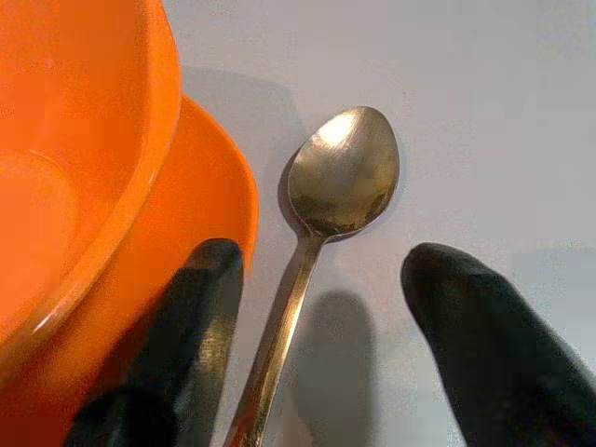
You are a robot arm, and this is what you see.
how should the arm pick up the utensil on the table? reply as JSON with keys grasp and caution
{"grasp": "close the fingers across the thin handle", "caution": "avoid bumping the dishware on the left"}

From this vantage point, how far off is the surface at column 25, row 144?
roughly 0.147 m

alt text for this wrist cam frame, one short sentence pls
A metal spoon lies on a pale surface between dark gripper fingers, beside orange dishware.

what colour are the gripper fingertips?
Black

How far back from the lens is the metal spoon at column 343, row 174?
roughly 0.146 m

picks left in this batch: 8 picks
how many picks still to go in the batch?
8 picks

